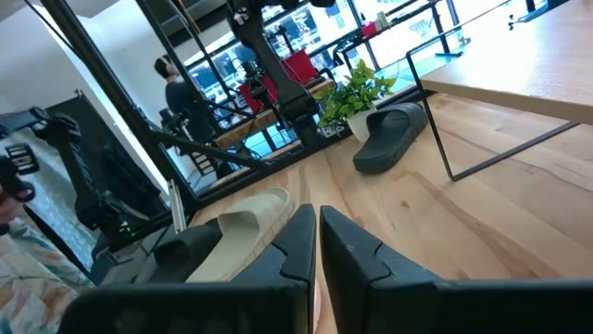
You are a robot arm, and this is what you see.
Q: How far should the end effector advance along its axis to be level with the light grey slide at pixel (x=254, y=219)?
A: 32.0 centimeters more.
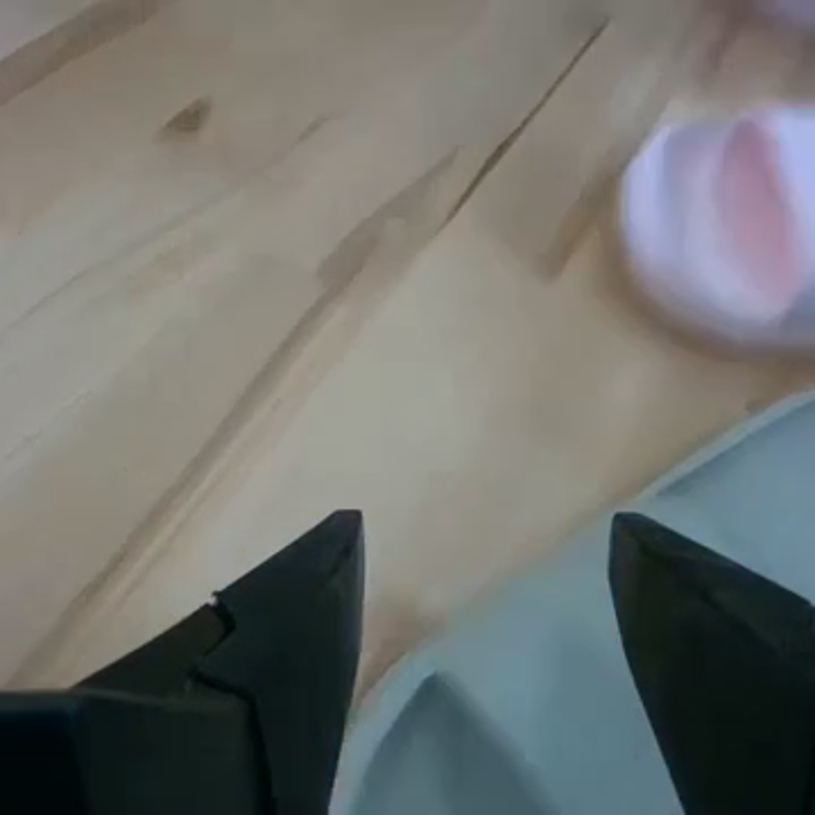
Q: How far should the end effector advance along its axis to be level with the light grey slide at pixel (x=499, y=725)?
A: 3.1 centimeters more.
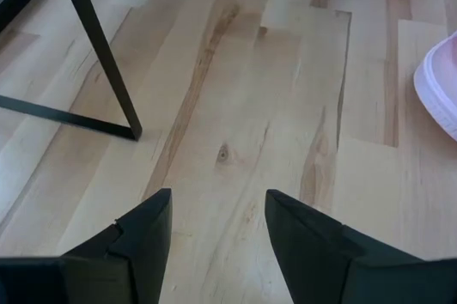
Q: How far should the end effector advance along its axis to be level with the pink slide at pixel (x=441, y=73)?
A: 12.5 centimeters more.
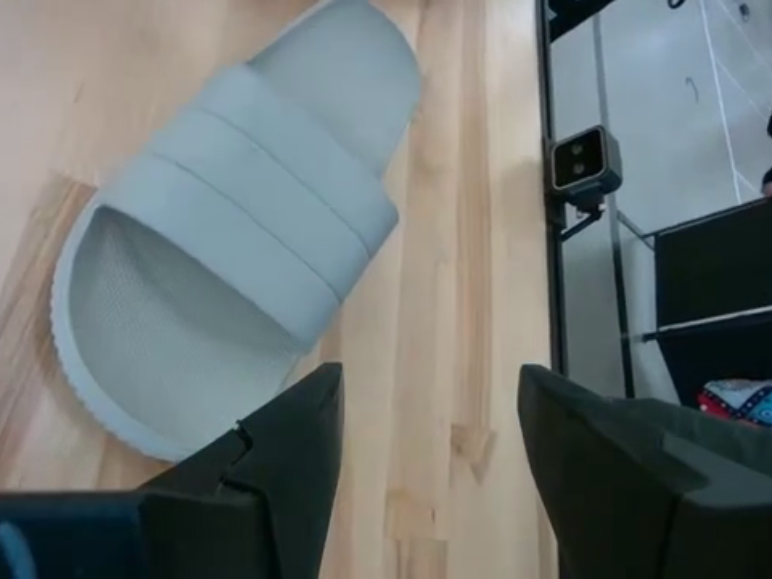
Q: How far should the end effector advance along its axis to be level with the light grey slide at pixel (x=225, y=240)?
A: 8.8 centimeters more.
